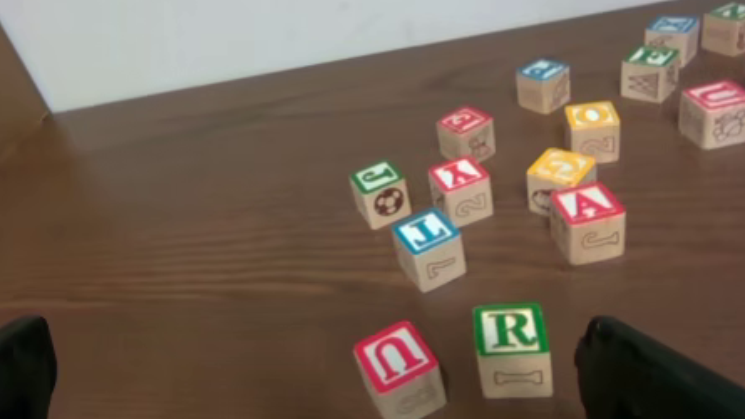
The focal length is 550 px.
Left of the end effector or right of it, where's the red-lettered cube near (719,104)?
Right

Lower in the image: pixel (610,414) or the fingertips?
Pixel (610,414)

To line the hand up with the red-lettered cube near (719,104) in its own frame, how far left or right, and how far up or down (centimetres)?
25.1 cm right / 4.6 cm down

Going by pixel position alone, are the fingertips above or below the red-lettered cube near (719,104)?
Below

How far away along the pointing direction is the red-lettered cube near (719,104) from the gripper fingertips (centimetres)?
Approximately 24.2 cm

